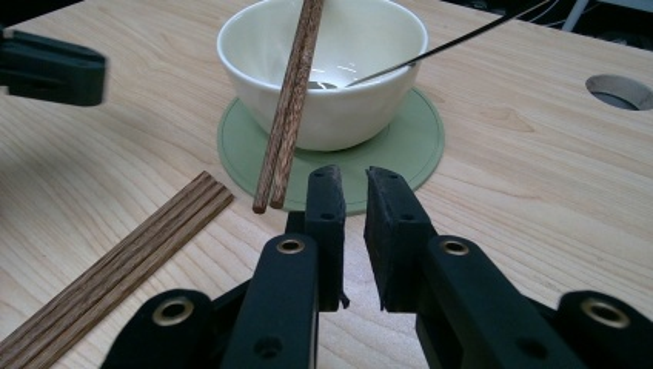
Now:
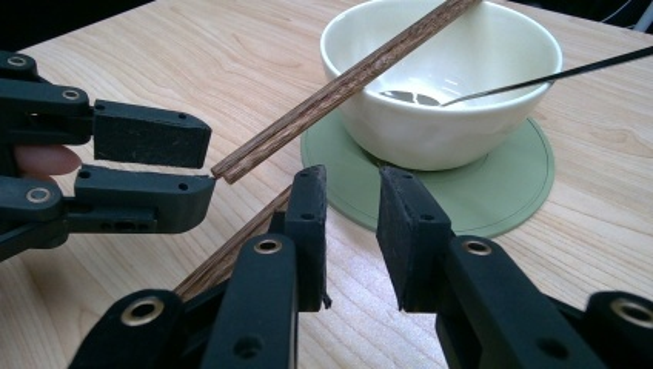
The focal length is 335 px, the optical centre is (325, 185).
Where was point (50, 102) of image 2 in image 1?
moved
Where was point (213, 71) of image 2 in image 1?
[138, 69]
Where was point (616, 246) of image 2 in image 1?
[487, 207]
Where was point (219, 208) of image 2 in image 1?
[136, 197]
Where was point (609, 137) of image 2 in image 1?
[495, 116]
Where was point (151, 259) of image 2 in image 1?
[64, 247]
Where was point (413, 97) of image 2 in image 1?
[320, 86]
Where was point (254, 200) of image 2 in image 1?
[169, 188]
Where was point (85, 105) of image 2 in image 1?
moved
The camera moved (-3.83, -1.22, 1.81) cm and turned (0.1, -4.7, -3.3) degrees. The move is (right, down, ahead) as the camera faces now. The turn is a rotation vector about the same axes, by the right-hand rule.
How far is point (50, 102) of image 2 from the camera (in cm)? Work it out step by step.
Same point in image 1: it moved, so can't triangulate
Depth by eye ≈ 11.2 cm
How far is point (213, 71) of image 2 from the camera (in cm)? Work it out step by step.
Same point in image 1: (138, 69)
Lens distortion: small
Corrected for the turn = (138, 69) rotated by (-0.1, 4.7, 3.3) degrees = (179, 65)
Parallax in x = 179 - 213 = -34 px
Pixels from centre = 179 - 325 = -146 px
Depth = (focal length * move right - pixels from centre * move ahead) / parallax = (335 * (-3.83) - (-146) * 1.81) / (-34) = (-1283.05 - (-264.26)) / (-34) = -1018.79 / (-34) = 30.0 cm
